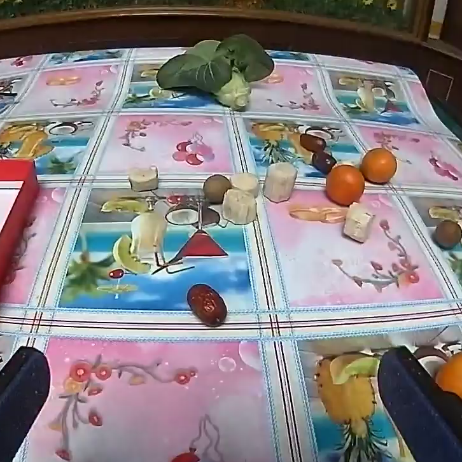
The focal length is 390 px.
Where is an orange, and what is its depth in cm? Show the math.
Location: (344, 186)
Edges: (342, 205), (347, 165)
Apparent size = √((347 − 342)² + (205 − 165)²) = 40 px
Physical size ≈ 3.3 cm
Depth = focal length × physical size / apparent size = 390 × 3.3 / 40 = 32.2 cm
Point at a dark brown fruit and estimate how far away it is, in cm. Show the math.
Location: (206, 303)
Edges: (190, 288), (223, 321)
Apparent size = √((223 − 190)² + (321 − 288)²) = 47 px
Physical size ≈ 2.7 cm
Depth = focal length × physical size / apparent size = 390 × 2.7 / 47 = 22.4 cm
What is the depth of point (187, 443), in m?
0.170
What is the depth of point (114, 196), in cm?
31.1
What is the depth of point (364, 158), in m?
0.347
